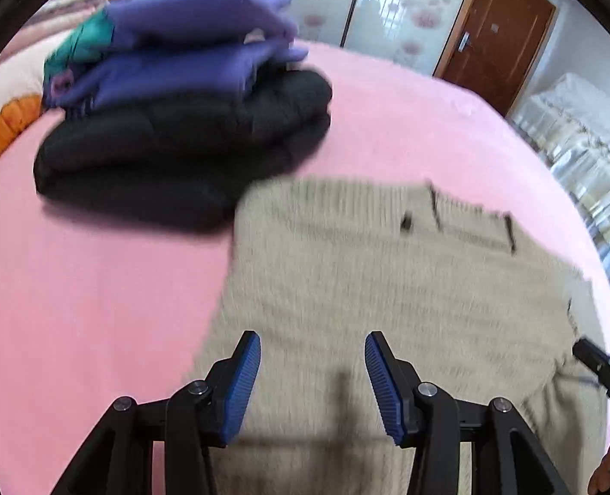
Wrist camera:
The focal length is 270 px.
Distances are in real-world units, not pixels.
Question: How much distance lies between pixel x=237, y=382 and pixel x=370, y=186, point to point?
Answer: Estimated: 205 millimetres.

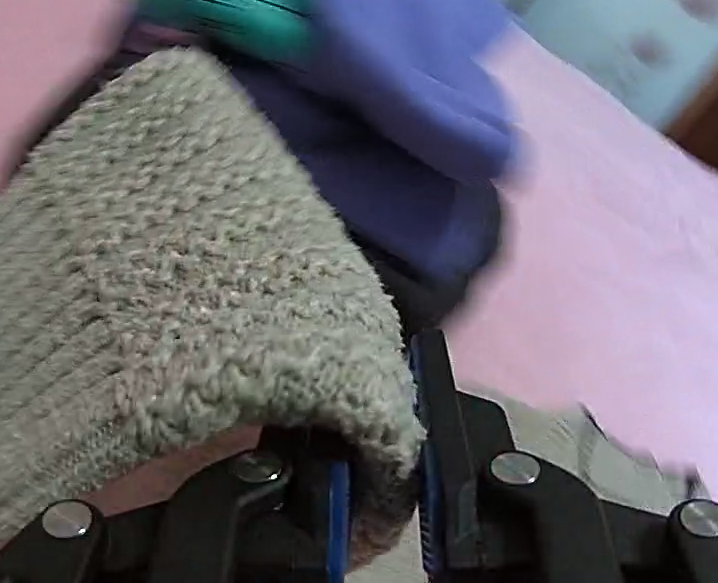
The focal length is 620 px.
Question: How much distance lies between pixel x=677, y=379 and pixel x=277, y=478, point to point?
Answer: Estimated: 604 millimetres.

